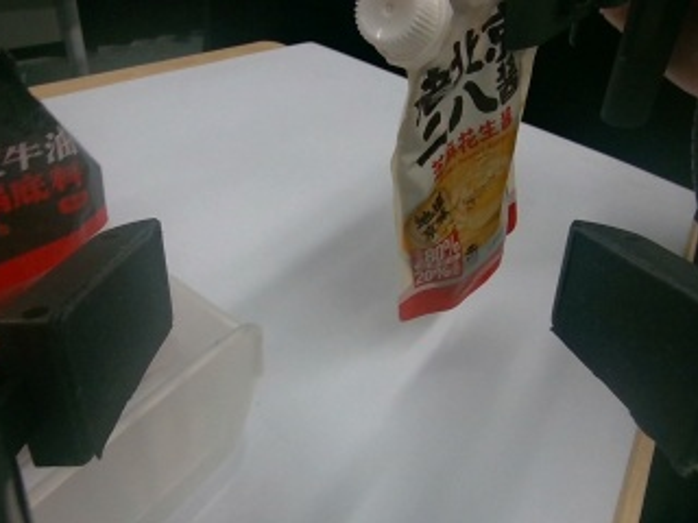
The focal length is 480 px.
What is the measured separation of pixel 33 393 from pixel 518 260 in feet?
1.074

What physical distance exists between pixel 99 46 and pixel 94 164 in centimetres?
244.8

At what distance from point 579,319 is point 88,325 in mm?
88

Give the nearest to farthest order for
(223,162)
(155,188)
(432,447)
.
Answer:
(432,447) → (155,188) → (223,162)

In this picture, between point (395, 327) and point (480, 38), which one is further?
point (395, 327)

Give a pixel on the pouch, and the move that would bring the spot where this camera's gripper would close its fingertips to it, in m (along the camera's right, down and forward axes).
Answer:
(459, 173), offset (0.045, -0.032, 0.091)

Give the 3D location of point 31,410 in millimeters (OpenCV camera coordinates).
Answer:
(-45, 21, 65)

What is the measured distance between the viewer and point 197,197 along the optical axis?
337mm

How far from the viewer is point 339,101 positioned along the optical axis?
1.691 feet

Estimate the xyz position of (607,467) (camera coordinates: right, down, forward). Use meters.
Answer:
(0.123, 0.099, 0.229)

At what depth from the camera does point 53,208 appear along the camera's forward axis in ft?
0.483

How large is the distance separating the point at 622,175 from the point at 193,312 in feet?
1.528

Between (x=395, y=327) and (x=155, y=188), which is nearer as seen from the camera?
(x=395, y=327)

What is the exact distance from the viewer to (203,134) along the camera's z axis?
0.411m

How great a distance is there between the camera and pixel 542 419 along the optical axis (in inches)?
9.59

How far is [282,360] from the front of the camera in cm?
24.2

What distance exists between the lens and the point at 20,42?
4.931 ft

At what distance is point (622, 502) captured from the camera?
0.709ft
